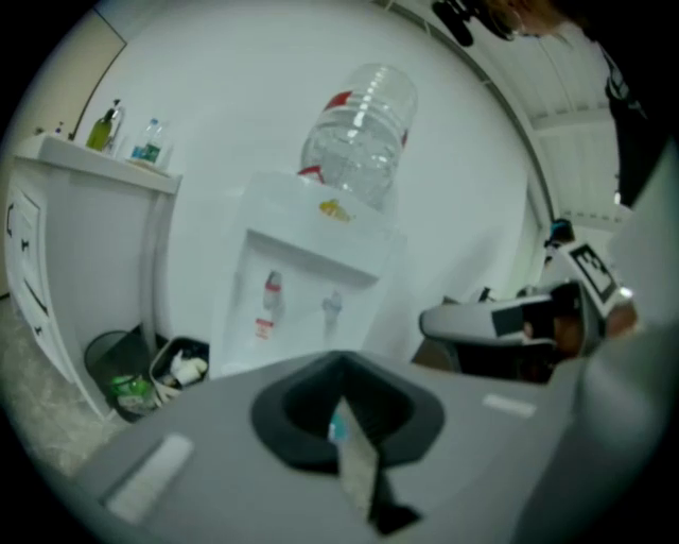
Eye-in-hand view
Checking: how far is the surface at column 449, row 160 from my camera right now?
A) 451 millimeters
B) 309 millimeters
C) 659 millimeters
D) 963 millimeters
C
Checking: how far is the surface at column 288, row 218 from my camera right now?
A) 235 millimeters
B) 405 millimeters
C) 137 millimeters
A
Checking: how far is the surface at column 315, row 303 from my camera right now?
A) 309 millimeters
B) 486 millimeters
A
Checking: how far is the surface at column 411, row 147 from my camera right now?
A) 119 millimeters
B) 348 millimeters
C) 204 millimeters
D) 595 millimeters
D
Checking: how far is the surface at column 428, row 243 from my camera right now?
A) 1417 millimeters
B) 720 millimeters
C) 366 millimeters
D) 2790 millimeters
B
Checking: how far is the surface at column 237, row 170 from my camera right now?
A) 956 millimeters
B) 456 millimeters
B
